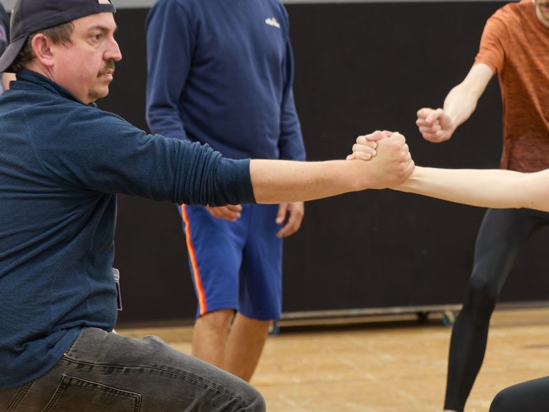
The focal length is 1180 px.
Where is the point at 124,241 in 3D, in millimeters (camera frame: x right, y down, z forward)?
(-862, 206, 6961)

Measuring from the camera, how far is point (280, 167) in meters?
2.49

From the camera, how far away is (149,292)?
6977 mm

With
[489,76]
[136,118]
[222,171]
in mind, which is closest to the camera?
[222,171]

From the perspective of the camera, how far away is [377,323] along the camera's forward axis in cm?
719

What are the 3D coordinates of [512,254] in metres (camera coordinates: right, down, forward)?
(0.79, 0.16, 3.88)

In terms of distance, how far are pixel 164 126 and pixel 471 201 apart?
4.85ft

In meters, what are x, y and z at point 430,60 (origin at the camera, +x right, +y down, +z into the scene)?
(0.91, -0.85, 6.88)

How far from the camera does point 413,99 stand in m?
6.88

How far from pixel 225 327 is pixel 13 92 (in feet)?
5.26

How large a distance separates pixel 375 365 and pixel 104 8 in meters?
3.60

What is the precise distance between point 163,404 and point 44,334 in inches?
11.1

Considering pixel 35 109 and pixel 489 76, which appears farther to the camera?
pixel 489 76

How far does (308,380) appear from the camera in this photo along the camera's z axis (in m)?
5.58

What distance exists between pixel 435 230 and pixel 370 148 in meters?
4.38

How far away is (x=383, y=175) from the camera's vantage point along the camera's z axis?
2.57 meters

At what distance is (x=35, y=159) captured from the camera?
247 centimetres

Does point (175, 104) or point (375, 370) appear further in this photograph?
point (375, 370)

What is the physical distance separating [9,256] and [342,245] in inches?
179

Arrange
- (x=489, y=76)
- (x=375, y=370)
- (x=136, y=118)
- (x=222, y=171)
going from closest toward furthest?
(x=222, y=171) → (x=489, y=76) → (x=375, y=370) → (x=136, y=118)

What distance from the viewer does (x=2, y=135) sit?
99.2 inches

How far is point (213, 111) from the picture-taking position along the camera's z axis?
4.05m
